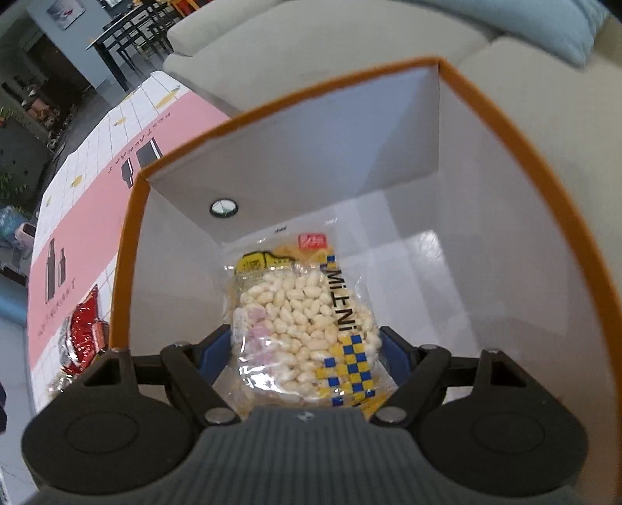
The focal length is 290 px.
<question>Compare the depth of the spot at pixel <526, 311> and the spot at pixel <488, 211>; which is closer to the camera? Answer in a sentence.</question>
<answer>Weighing the spot at pixel <526, 311> against the spot at pixel <488, 211> for camera distance, the nearer is the spot at pixel <526, 311>.</answer>
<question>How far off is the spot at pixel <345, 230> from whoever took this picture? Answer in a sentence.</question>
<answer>The distance from the camera to the spot at pixel <345, 230> is 0.224 meters.</answer>
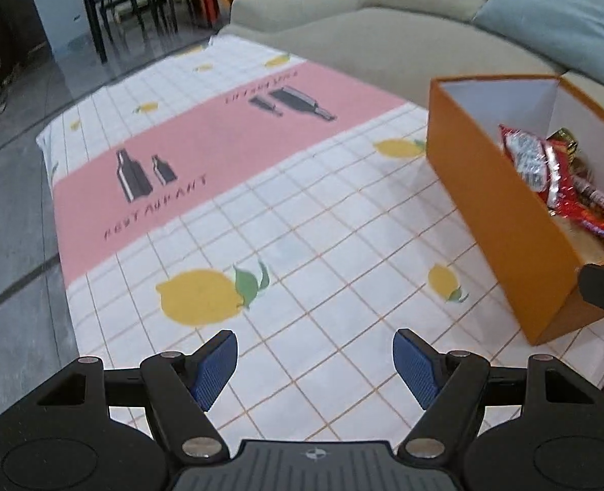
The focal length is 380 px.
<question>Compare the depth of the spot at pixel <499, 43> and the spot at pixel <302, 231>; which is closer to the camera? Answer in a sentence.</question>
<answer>Weighing the spot at pixel <499, 43> against the spot at pixel <302, 231> for camera distance, the nearer is the spot at pixel <302, 231>.</answer>
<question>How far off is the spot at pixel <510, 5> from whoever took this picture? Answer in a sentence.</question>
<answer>The distance from the camera to the spot at pixel <510, 5> is 0.666 meters.</answer>
